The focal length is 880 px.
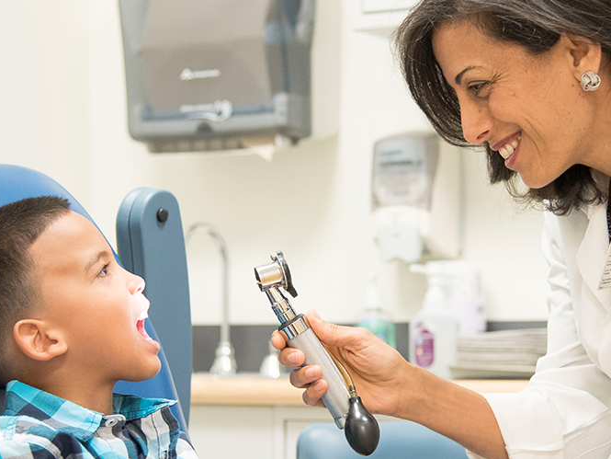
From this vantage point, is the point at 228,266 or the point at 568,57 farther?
the point at 228,266

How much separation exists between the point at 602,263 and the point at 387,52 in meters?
1.33

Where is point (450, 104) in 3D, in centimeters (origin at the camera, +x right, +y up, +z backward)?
(20, 17, -123)

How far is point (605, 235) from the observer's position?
45.4 inches

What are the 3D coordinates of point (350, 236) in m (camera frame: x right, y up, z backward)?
(0.12, -0.02, -2.38)

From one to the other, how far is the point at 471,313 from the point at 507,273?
0.58ft

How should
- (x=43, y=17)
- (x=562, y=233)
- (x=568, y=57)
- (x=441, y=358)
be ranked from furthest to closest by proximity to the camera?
(x=43, y=17) > (x=441, y=358) > (x=562, y=233) > (x=568, y=57)

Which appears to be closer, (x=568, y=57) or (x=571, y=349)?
(x=568, y=57)

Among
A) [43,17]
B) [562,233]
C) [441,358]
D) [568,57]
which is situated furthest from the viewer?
[43,17]

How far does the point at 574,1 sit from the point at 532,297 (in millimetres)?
1332

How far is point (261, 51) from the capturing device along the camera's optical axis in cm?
216

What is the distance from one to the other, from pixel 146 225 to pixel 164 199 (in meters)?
0.06

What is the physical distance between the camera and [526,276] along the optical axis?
223 cm

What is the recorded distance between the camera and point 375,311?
2.23 m

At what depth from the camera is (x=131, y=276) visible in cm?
100

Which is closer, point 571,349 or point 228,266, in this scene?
point 571,349

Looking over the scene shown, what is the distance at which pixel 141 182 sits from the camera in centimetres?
257

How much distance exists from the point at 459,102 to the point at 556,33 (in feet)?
0.52

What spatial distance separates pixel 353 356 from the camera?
112 cm

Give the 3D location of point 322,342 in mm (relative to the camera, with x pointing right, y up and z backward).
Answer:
(22, -139, -1086)

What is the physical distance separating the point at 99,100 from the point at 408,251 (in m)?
1.07

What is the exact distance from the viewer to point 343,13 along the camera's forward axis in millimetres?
2420

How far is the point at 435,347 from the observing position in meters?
2.08
